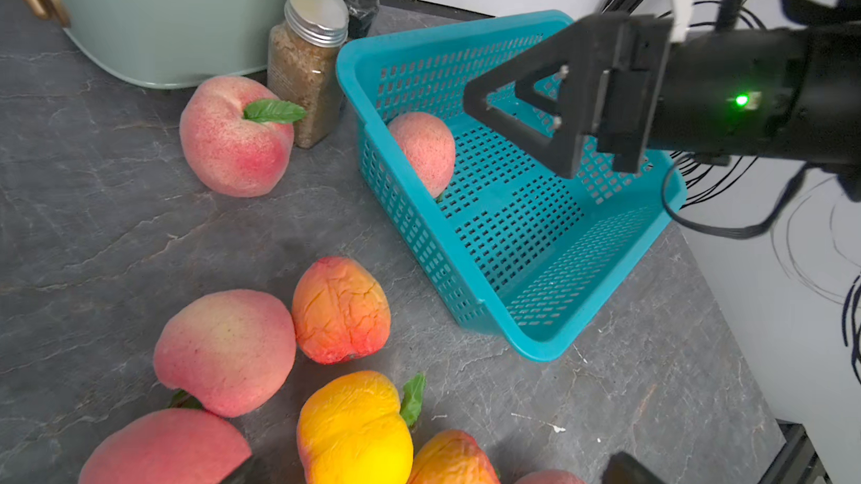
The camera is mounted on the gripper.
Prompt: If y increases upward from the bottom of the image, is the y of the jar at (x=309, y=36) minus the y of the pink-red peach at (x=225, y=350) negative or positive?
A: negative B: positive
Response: B

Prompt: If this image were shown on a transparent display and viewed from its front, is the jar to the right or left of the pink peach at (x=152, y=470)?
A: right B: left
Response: A

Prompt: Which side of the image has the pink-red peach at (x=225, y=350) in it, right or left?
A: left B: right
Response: A

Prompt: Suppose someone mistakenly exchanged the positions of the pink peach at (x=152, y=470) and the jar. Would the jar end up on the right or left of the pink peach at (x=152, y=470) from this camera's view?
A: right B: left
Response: B

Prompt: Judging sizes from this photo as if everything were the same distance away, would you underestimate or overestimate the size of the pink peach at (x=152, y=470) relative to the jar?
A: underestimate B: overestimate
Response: B

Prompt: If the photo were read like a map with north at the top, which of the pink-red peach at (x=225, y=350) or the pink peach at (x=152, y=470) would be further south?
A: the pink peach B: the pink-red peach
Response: A

